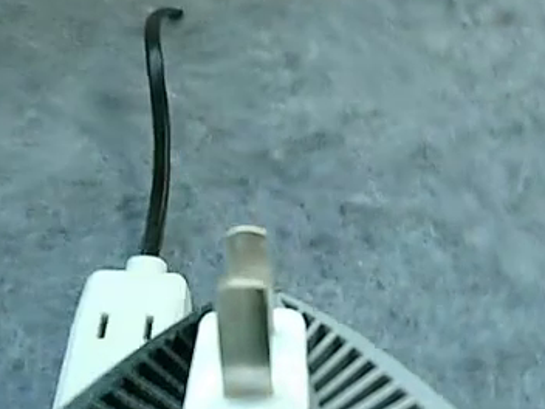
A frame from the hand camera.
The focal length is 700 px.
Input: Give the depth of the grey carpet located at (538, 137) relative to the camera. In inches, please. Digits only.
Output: 9.5
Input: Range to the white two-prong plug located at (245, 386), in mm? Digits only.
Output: 97
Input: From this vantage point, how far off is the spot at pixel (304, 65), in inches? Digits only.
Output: 10.2
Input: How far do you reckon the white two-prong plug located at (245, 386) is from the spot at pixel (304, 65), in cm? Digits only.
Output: 17.9
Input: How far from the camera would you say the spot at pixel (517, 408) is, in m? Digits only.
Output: 0.189
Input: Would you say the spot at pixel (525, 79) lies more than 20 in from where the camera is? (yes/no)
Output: No.
